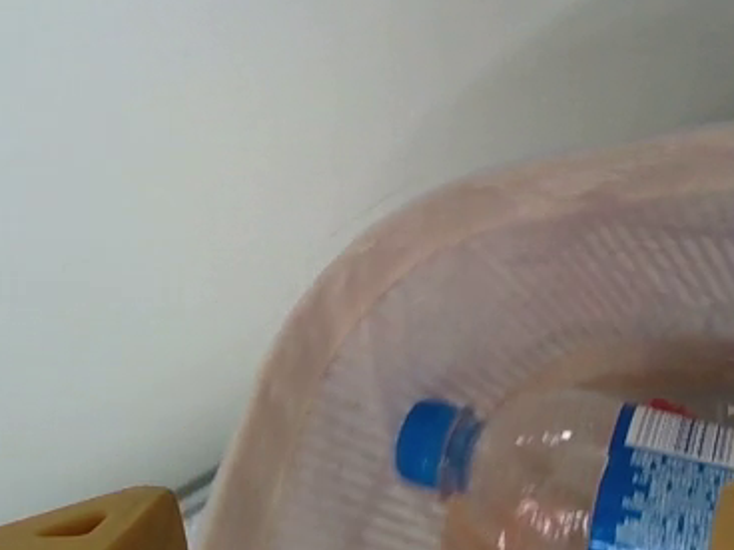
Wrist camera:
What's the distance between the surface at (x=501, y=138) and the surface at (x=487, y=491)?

285 millimetres.

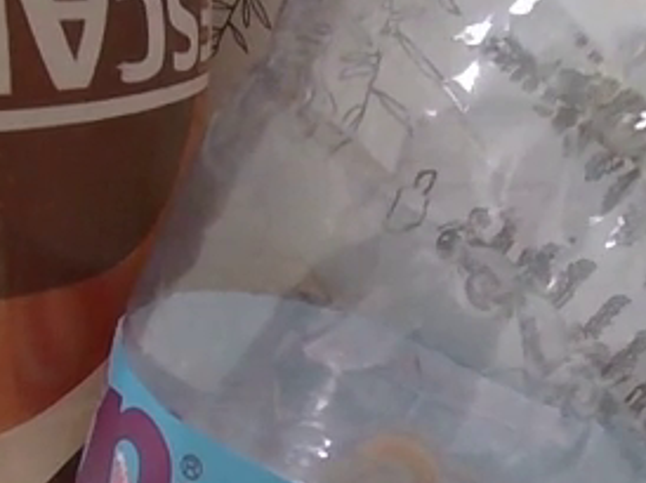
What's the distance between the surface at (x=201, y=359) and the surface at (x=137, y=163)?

20 millimetres.

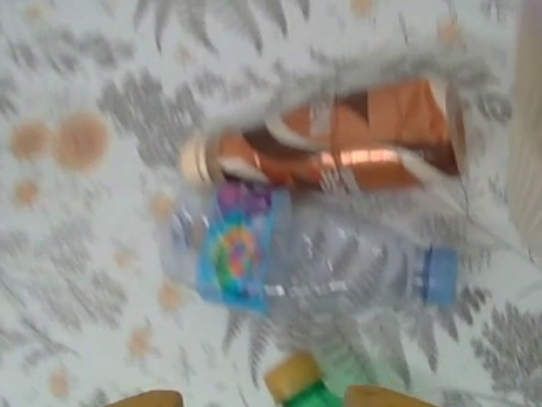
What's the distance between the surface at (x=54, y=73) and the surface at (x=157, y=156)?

107 millimetres.

